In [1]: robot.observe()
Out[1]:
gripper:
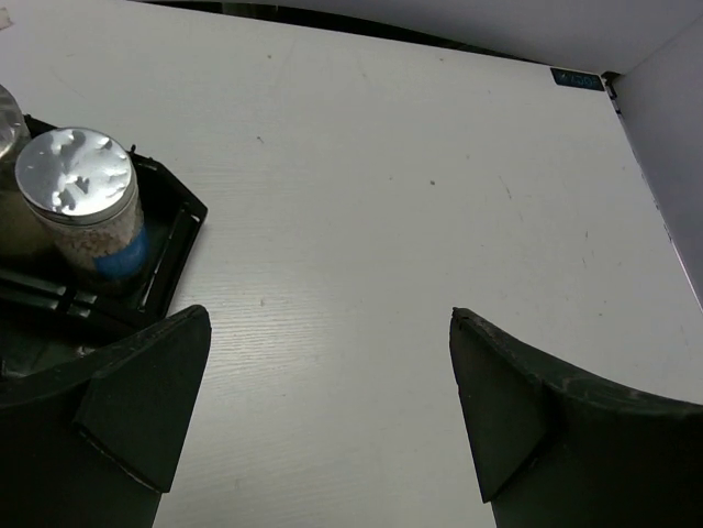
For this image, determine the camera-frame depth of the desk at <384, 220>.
18.7 in
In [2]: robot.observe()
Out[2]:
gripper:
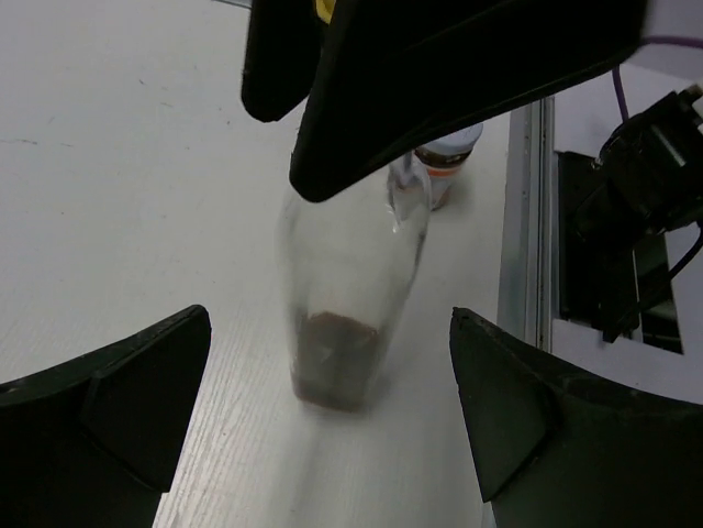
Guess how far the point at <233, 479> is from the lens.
11.8 in
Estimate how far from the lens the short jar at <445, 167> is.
14.4 in
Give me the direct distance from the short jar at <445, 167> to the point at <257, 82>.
10.9 in
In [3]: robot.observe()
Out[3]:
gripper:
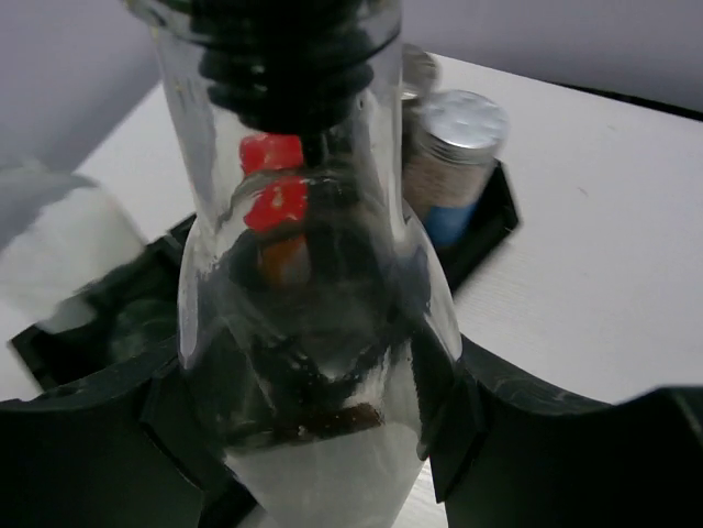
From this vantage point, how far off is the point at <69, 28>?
17.1 in
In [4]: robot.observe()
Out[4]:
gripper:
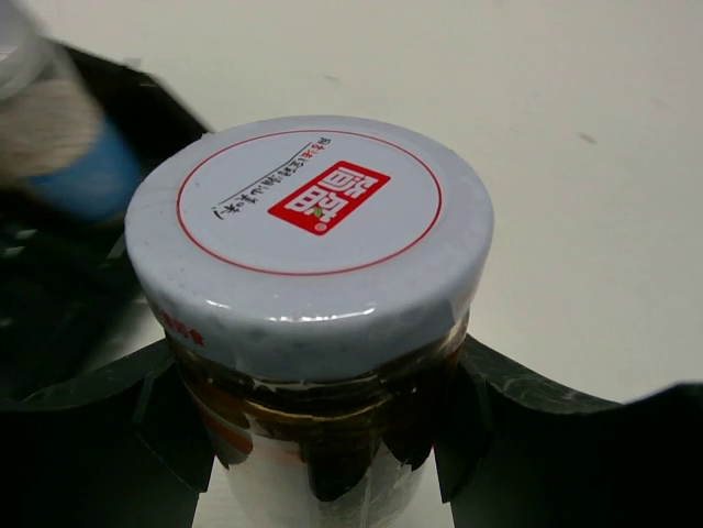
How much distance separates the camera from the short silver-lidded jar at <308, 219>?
2.8 in
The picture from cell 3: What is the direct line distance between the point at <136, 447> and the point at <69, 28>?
20.3 in
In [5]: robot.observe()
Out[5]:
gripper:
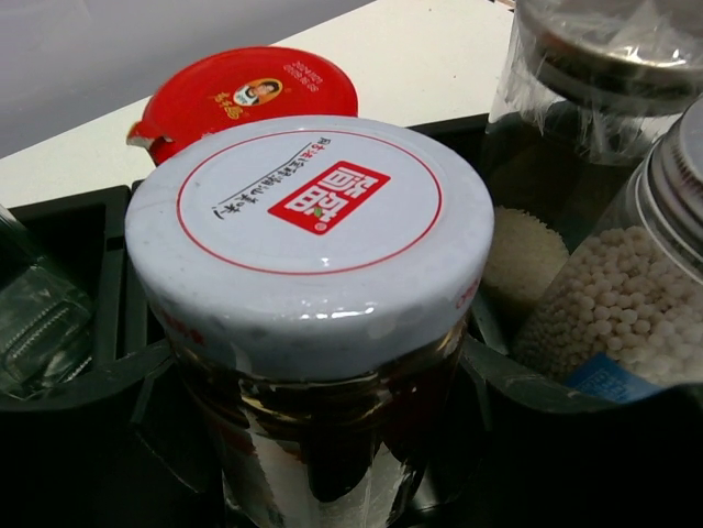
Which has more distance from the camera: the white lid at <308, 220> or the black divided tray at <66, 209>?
The black divided tray
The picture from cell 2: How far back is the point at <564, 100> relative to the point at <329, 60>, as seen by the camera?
17.3 in
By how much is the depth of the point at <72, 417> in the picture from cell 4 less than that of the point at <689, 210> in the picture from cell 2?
9.8 in
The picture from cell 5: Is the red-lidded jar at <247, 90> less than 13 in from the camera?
Yes
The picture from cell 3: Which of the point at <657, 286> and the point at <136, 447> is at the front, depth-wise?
The point at <136, 447>
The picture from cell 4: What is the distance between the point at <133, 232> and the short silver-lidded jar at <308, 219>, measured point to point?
1.1 in
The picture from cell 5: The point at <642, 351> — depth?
4.6 in
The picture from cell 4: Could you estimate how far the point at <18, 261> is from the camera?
8.6 in
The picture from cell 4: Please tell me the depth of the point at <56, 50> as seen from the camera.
7.7 in
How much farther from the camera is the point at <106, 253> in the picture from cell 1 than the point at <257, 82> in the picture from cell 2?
6.6 in
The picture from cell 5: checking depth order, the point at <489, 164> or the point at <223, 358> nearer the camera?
The point at <223, 358>
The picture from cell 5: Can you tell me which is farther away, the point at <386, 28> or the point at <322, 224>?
The point at <386, 28>
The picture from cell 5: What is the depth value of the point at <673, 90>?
4.1 in
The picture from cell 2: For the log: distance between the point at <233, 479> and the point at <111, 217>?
9.8 in
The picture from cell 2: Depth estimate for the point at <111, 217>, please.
15.1 in
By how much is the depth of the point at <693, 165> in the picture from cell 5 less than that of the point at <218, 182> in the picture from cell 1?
13.3 in
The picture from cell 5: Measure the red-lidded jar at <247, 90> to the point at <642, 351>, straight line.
5.4 in
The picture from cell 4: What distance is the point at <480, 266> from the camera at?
2.8 in
